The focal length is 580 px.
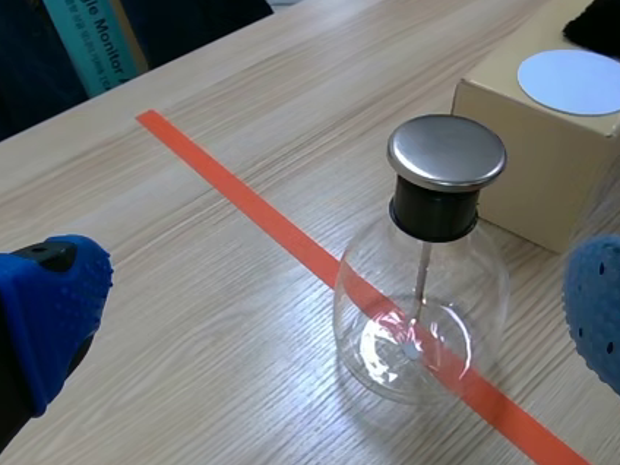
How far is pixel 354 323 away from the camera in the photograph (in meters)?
0.302

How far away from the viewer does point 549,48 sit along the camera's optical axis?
14.92 inches

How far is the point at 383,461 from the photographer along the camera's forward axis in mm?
308

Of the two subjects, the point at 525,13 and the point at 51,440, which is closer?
the point at 51,440

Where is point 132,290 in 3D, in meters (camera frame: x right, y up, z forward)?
(-0.123, -0.040, 0.396)

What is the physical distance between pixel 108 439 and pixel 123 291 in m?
0.107

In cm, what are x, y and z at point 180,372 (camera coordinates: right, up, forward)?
(-7.9, -8.6, 35.0)

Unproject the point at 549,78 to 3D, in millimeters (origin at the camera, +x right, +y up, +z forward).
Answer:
(145, 94, 354)

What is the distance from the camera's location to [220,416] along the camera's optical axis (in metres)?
0.330

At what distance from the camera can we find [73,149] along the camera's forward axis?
1.666 ft

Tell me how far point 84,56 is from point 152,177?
8.80 inches

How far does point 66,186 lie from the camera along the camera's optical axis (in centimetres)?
47.5

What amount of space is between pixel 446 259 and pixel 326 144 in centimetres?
24.4

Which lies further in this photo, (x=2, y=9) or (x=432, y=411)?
(x=2, y=9)

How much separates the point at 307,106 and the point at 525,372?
0.302m

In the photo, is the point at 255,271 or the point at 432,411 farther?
the point at 255,271

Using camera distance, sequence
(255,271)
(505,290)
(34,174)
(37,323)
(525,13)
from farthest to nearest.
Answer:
(525,13) > (34,174) > (255,271) > (505,290) > (37,323)

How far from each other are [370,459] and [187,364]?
0.124 metres

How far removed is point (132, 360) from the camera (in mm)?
357

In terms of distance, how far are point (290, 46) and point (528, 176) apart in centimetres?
32.4

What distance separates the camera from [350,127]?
0.503 meters

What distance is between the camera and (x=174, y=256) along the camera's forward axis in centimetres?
41.4

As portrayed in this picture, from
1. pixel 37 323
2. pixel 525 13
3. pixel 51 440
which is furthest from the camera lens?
pixel 525 13
